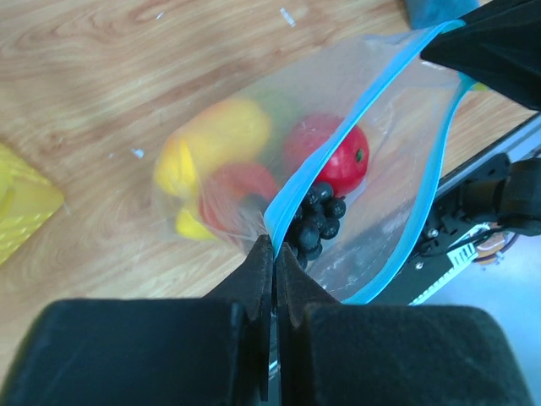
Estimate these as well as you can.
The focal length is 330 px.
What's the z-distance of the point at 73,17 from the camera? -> 13.7 inches
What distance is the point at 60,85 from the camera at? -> 13.6 inches
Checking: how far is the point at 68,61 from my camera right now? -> 13.7 inches
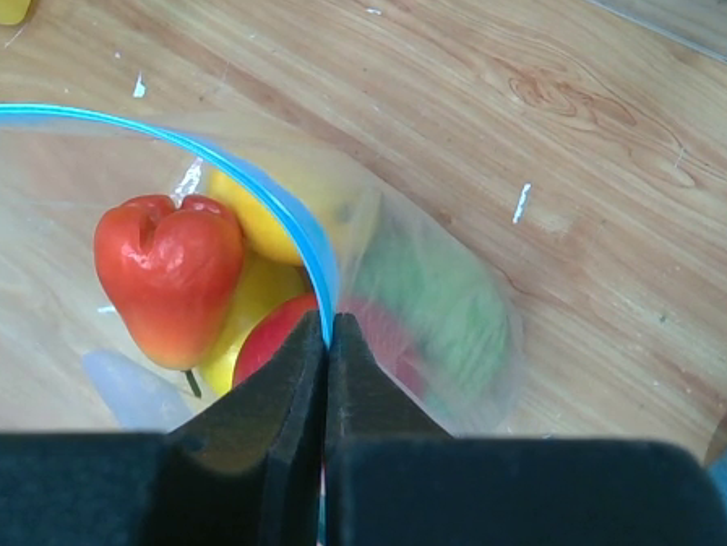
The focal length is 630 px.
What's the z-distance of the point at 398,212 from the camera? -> 14.7 inches
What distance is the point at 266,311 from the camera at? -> 11.3 inches
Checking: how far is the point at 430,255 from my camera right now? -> 14.4 inches
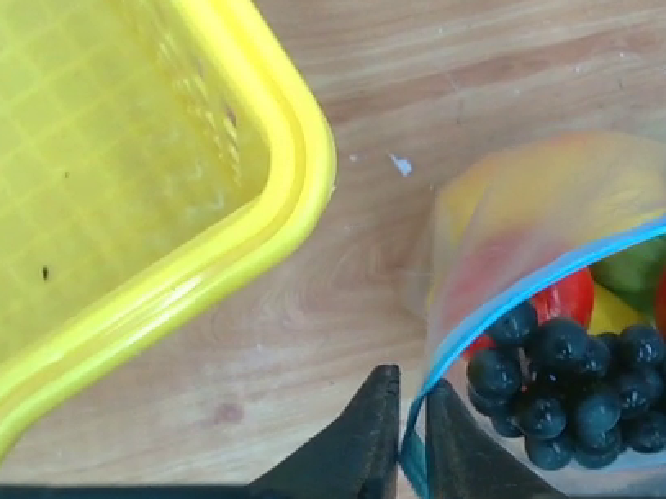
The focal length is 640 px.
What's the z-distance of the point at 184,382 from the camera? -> 14.5 inches
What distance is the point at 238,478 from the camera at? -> 14.4 inches
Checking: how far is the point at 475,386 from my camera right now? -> 8.2 inches
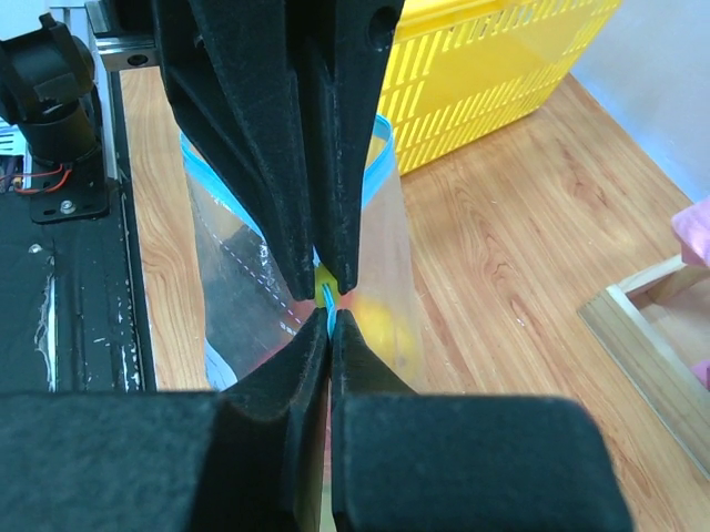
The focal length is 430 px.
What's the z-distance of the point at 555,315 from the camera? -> 18.0 inches
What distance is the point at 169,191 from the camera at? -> 18.7 inches
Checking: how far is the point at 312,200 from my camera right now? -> 4.9 inches
